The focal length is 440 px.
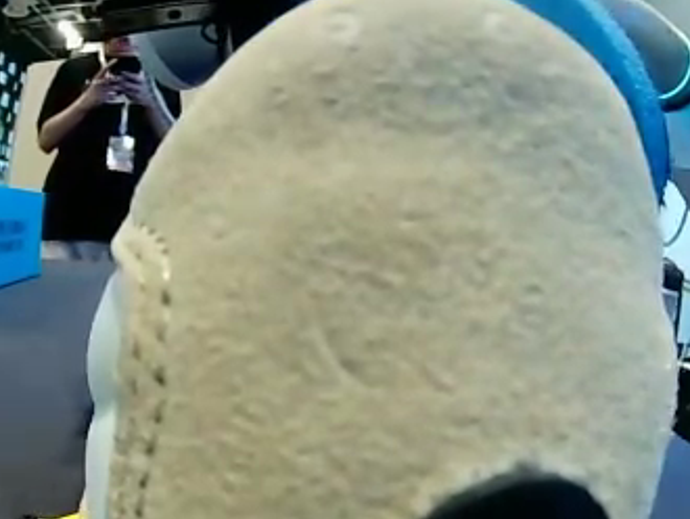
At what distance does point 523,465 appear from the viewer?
0.121 ft

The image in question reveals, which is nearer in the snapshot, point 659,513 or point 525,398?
point 525,398

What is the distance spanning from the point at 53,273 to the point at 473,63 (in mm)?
793

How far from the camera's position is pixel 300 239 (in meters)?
0.043

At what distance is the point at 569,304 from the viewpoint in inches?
1.71

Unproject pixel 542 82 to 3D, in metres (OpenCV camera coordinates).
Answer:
(0.025, -0.023, 0.049)

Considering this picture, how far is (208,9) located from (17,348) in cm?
27.9

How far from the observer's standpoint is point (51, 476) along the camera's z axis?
0.415 feet

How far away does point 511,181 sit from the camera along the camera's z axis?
0.150 feet

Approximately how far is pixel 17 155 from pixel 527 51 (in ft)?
9.905

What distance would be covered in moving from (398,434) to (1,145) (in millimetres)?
6170

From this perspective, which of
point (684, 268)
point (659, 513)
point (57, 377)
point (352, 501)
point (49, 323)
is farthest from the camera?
point (684, 268)

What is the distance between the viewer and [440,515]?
1.36 inches

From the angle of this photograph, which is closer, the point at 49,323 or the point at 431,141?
the point at 431,141

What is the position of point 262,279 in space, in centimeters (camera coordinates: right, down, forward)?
(-0.8, 0.2, 4.3)

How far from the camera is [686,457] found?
209 millimetres

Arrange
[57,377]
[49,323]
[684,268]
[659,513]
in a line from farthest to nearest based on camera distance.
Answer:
[684,268] > [49,323] > [57,377] > [659,513]

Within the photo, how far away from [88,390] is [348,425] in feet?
0.781

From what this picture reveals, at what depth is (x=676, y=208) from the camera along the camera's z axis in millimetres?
2400

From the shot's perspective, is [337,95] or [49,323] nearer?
[337,95]

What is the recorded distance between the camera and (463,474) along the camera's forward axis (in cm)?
3.6

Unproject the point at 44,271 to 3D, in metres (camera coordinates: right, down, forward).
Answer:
(-0.537, 0.000, 0.665)
